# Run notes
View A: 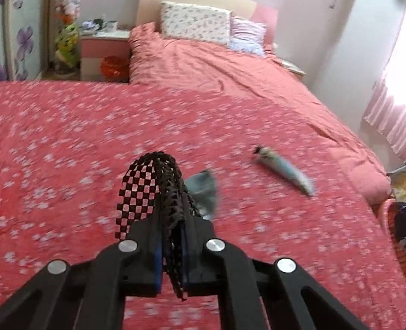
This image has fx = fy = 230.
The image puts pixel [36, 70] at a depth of 147cm.
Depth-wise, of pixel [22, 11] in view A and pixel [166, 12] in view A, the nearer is pixel [22, 11] in view A.
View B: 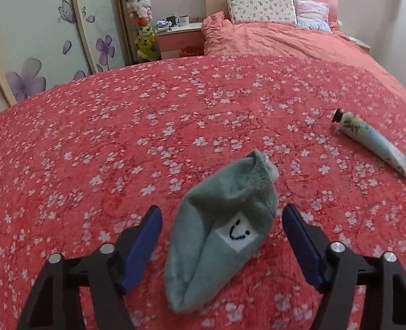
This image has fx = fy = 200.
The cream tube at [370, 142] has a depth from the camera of 15cm.
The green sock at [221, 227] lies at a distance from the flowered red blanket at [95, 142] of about 16cm.
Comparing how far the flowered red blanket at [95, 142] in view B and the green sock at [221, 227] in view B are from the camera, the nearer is the green sock.
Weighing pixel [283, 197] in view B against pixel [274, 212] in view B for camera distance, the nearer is pixel [274, 212] in view B.
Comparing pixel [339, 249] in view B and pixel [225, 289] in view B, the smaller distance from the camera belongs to pixel [339, 249] in view B.
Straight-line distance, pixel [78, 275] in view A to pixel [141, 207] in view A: 8cm.
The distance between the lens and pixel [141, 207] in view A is 15cm.
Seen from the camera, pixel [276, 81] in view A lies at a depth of 160cm.
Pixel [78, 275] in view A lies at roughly 7cm from the camera.
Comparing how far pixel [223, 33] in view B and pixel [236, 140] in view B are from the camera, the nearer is pixel [236, 140] in view B.
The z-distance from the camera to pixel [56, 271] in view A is 6cm.
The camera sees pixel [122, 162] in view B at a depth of 17cm.
